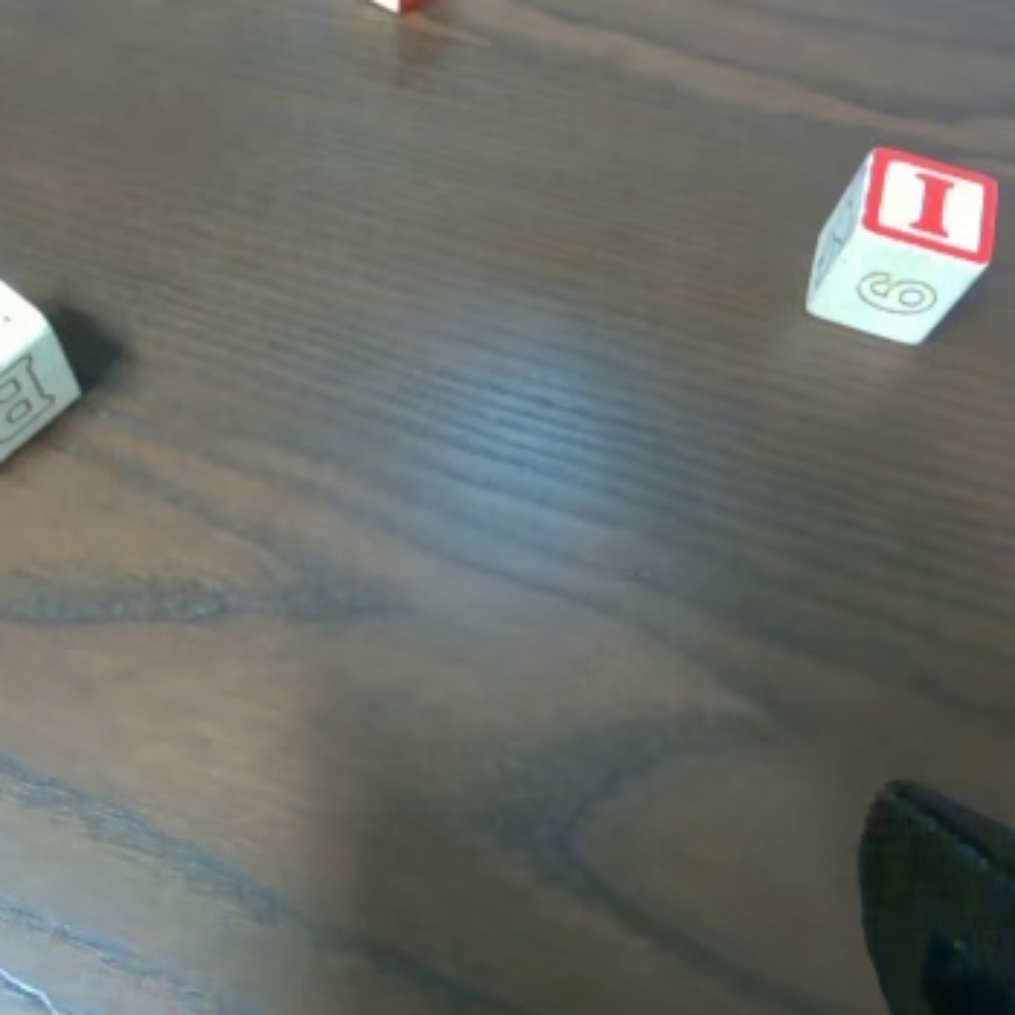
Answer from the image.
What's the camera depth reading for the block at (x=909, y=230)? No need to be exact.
8 inches
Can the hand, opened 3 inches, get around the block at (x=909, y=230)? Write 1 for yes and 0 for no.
1
